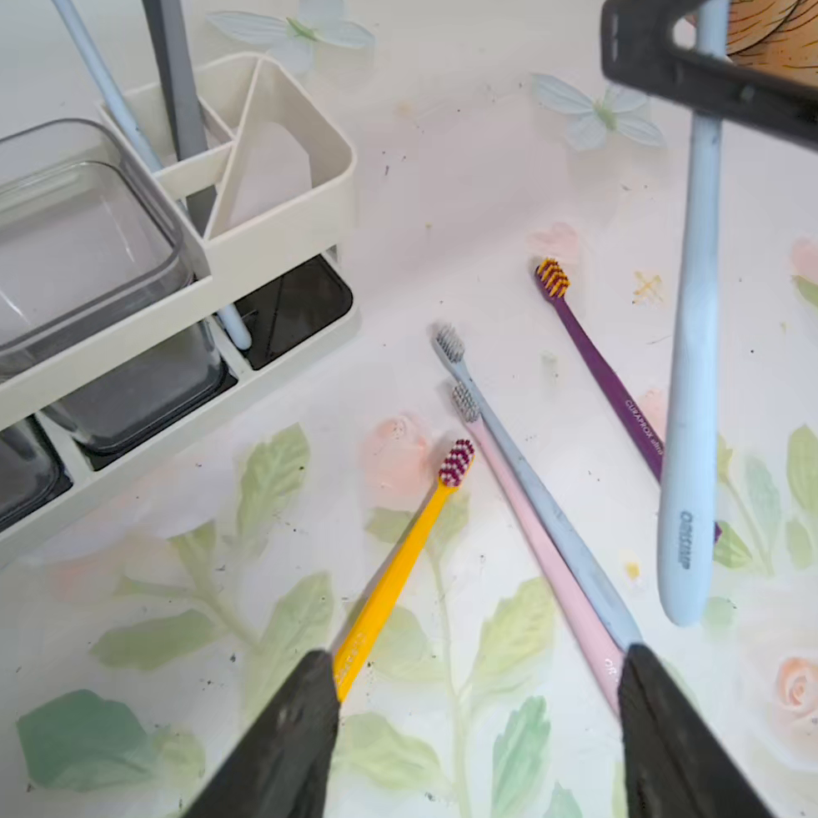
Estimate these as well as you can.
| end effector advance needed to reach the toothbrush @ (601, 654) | 11.4 centimeters |
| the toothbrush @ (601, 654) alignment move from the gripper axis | right by 5.6 centimeters and down by 14.3 centimeters |
